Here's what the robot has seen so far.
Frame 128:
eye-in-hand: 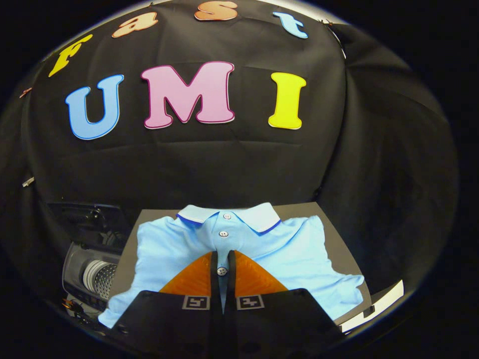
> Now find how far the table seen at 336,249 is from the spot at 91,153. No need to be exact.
93 cm
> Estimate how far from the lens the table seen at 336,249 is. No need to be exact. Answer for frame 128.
24 cm
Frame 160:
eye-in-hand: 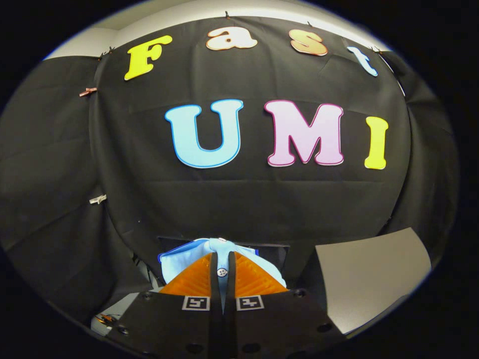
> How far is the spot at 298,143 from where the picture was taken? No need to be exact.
63 cm
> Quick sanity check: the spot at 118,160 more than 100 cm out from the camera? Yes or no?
no
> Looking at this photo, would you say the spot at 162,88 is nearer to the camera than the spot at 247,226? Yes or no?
yes
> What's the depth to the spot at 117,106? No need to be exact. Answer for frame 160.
58 cm
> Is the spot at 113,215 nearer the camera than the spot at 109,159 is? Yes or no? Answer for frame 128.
yes
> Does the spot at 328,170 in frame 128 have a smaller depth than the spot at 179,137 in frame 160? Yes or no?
no
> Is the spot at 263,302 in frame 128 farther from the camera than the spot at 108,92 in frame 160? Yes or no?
no
